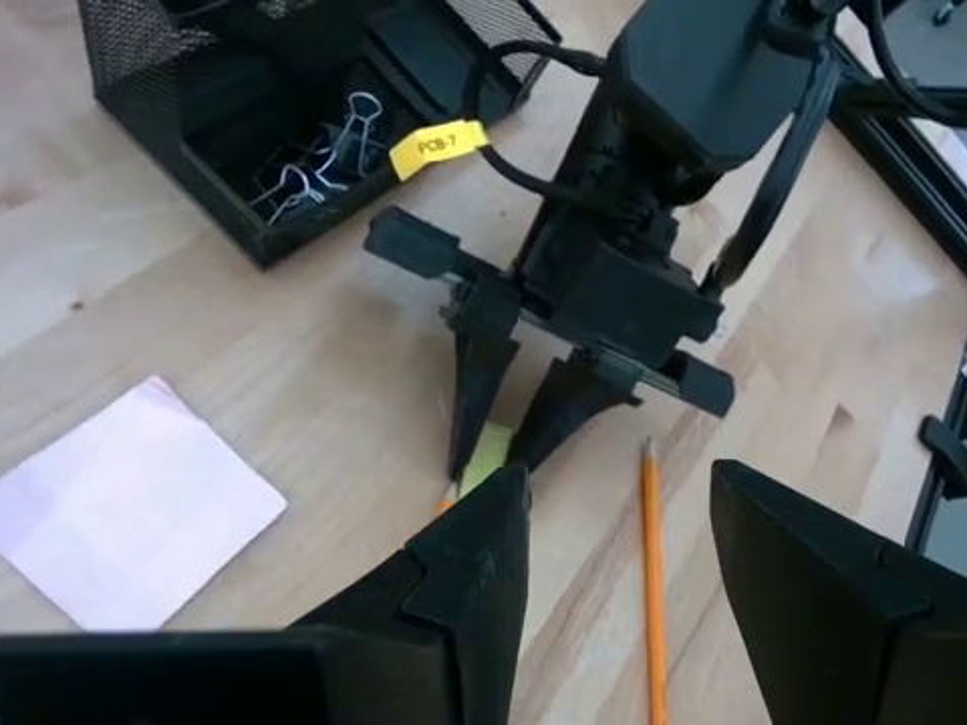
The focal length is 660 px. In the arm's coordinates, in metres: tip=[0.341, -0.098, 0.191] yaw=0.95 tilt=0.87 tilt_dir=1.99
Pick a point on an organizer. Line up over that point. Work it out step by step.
Organizer: at (230, 77)
Spot straight below the gripper: (334, 565)
Error right in the image ≈ -0.076 m
Error up in the image ≈ 0.199 m
Image right, in the arm's axes = (cos(yaw), sin(yaw)) = (cos(0.95), sin(0.95)) = (0.582, 0.813)
Image up, in the arm's axes = (-sin(yaw), cos(yaw)) = (-0.813, 0.582)
Move = error right × image right + error up × image up = -0.076 × (0.582, 0.813) + 0.199 × (-0.813, 0.582) = (-0.206, 0.054) m
Target = tip + move = (0.341, -0.098) + (-0.206, 0.054) = (0.135, -0.044) m
Distance to move = √((-0.206)² + 0.054²) = 0.213 m
Lined up before the move (within 0.02 m)? 0.213 ≥ 0.02, so no
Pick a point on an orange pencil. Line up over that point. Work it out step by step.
Orange pencil: at (651, 490)
Spot straight below the gripper: (334, 565)
Error right in the image ≈ 0.162 m
Error up in the image ≈ 0.046 m
Image right, in the arm's axes = (cos(yaw), sin(yaw)) = (cos(0.95), sin(0.95)) = (0.582, 0.813)
Image up, in the arm's axes = (-sin(yaw), cos(yaw)) = (-0.813, 0.582)
Move = error right × image right + error up × image up = 0.162 × (0.582, 0.813) + 0.046 × (-0.813, 0.582) = (0.057, 0.158) m
Target = tip + move = (0.341, -0.098) + (0.057, 0.158) = (0.398, 0.060) m
Distance to move = √(0.057² + 0.158²) = 0.168 m
Lined up before the move (within 0.02 m)? 0.168 ≥ 0.02, so no
